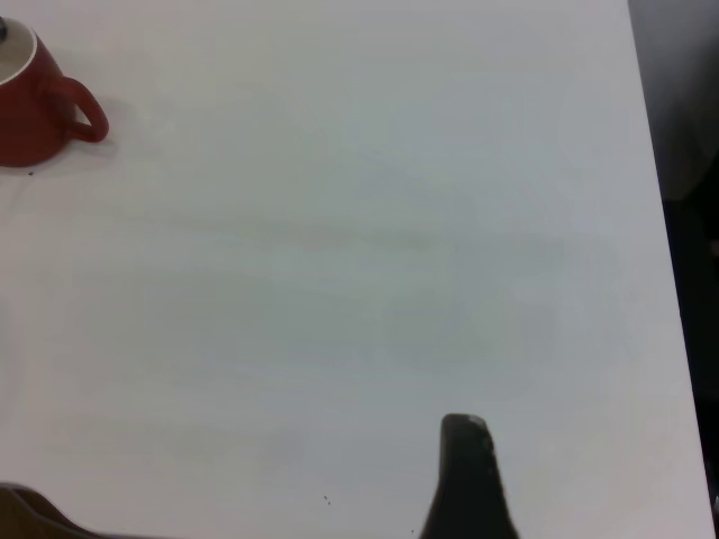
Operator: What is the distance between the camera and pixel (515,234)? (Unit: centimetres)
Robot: 54.7 centimetres
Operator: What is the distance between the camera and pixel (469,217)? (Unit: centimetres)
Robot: 55.4 centimetres
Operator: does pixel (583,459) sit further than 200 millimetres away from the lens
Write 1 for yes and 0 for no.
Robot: 1
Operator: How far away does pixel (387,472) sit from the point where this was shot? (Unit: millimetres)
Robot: 454 millimetres
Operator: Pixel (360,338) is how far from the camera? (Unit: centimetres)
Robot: 49.9 centimetres
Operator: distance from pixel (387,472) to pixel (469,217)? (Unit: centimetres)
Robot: 21.6 centimetres
